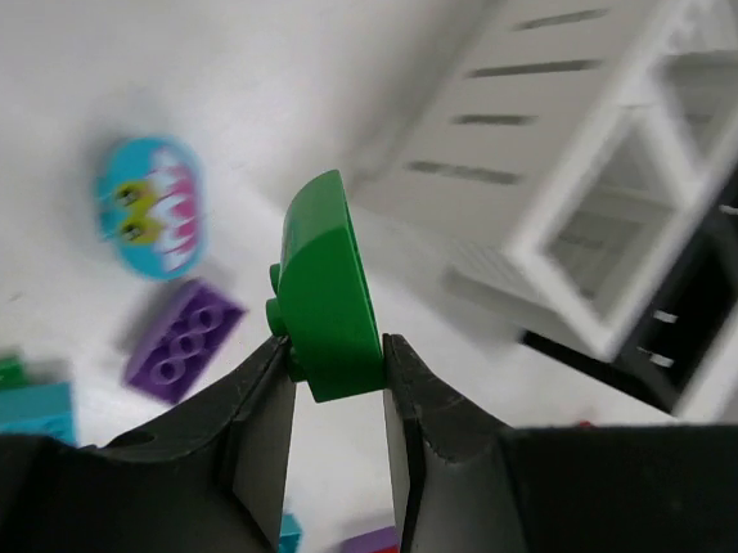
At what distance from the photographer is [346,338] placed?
129 mm

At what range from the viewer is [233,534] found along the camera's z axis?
0.084 m

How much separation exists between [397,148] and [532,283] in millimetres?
138

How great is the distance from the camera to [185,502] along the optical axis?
0.062m

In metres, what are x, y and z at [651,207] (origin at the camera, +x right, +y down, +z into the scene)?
(0.148, -0.036, 0.266)

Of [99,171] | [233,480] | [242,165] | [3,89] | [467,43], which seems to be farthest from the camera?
[467,43]

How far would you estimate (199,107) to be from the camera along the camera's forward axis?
0.804 ft

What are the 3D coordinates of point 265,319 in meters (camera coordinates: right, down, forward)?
(-0.061, 0.025, 0.293)

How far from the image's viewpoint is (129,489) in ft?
0.156

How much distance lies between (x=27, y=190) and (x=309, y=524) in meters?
0.277

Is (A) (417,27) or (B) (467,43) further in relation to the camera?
(B) (467,43)

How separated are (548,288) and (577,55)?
0.352ft

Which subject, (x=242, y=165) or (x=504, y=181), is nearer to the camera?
(x=504, y=181)

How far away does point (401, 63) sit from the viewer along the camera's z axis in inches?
11.70

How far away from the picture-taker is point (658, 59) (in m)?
0.214

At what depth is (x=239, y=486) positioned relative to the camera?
0.088 metres

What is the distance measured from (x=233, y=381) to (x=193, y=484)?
3.9cm

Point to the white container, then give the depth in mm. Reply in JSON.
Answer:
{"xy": [611, 166], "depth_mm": 261}

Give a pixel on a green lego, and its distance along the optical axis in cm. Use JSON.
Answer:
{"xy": [325, 295], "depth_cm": 12.3}
